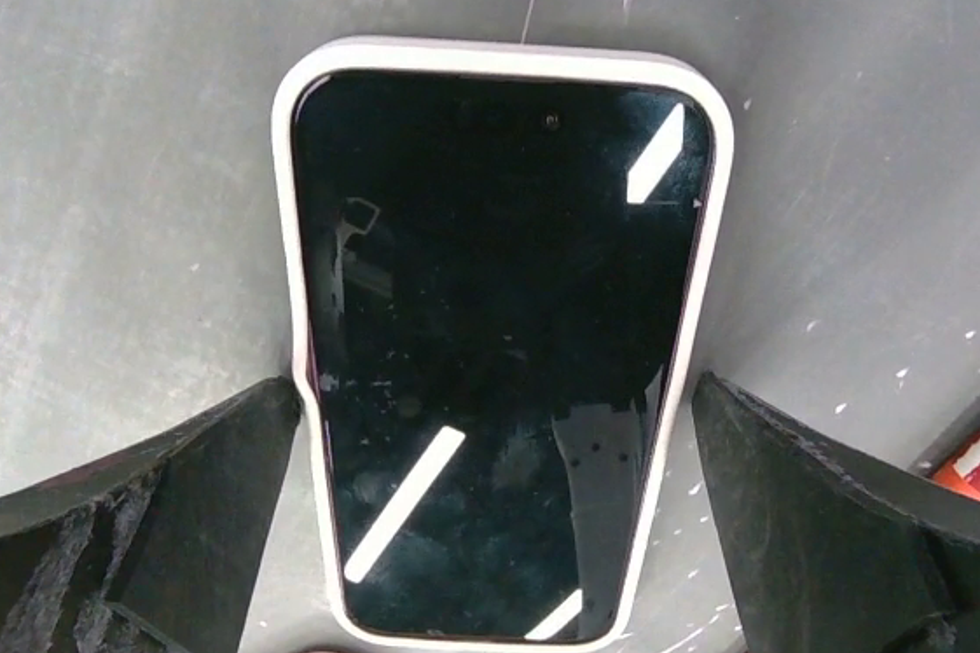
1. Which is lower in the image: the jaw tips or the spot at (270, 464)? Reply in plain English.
In the image, the spot at (270, 464) appears lower than the jaw tips.
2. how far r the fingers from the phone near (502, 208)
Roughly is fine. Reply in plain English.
It's 5 cm.
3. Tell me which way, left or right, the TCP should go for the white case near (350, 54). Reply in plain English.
Hmm, left.
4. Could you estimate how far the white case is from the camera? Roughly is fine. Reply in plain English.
The camera is 11 cm from the white case.
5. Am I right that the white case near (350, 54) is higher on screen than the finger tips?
Yes.
